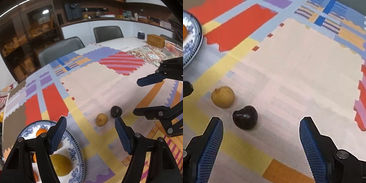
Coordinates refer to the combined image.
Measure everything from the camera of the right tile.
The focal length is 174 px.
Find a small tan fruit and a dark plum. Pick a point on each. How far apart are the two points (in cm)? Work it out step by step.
Small tan fruit: pixel (223, 97), depth ≈ 19.3 cm
Dark plum: pixel (245, 116), depth ≈ 18.2 cm
Offset in the image plane ≈ 3.3 cm
Depth offset = 19.3 - 18.2 = 1.1 cm
Total distance = √(offset in the image plane² + depth offset²) = √(3.3² + 1.1²) = 3.5 cm
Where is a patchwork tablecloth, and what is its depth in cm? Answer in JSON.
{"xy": [315, 59], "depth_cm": 29.5}
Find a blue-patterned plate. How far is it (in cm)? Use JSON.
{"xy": [195, 42], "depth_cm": 25.6}
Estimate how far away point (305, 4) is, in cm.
43.8
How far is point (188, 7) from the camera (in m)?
0.344
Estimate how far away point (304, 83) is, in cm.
25.4
